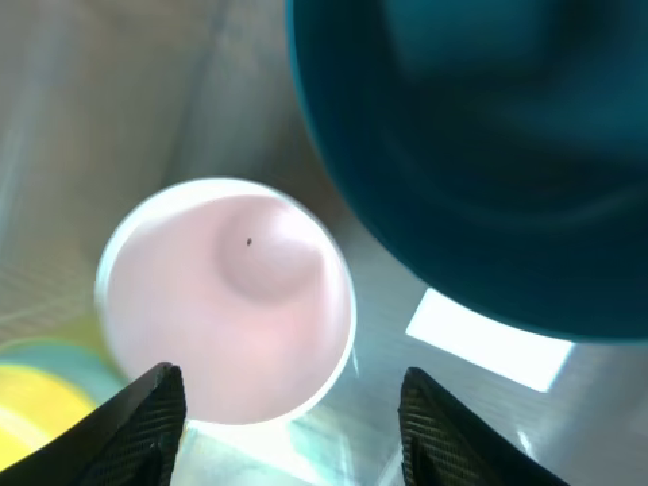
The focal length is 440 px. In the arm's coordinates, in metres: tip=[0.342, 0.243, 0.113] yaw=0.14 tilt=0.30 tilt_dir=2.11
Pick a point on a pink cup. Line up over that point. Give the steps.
Pink cup: at (211, 265)
Where the gripper would land: (316, 280)
Offset right in the picture ≈ -0.048 m
Offset up in the picture ≈ 0.007 m
Picture right, in the arm's axes = (cos(yaw), sin(yaw)) = (cos(0.14), sin(0.14)) = (0.990, 0.140)
Picture up, in the arm's axes = (-sin(yaw), cos(yaw)) = (-0.140, 0.990)
Move = offset right × picture right + offset up × picture up = -0.048 × (0.990, 0.140) + 0.007 × (-0.140, 0.990) = (-0.049, 0.000) m
Target = tip + move = (0.342, 0.243) + (-0.049, 0.000) = (0.293, 0.243) m
Length of the move = √((-0.049)² + 0.000²) = 0.049 m
Lined up to begin with (within 0.02 m)? 0.049 ≥ 0.02, so no
